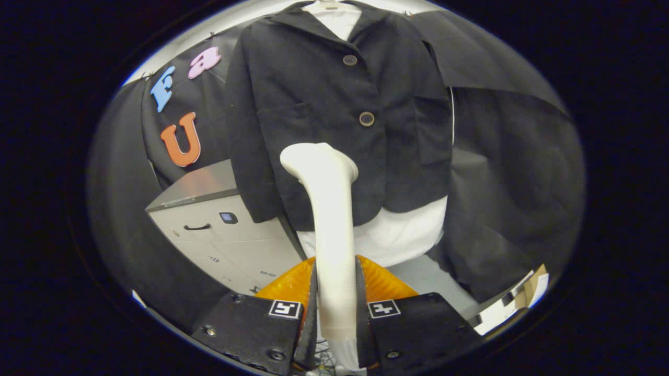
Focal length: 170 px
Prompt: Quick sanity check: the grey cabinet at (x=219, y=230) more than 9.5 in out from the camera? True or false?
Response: true

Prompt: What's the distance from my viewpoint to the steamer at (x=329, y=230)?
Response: It's about 12.9 cm away.

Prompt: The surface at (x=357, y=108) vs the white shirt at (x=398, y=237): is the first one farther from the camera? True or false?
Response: false

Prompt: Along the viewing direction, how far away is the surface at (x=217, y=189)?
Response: Maybe 28.7 cm.

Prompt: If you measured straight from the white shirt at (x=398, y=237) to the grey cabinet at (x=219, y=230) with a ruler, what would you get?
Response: Estimated: 41.8 cm.

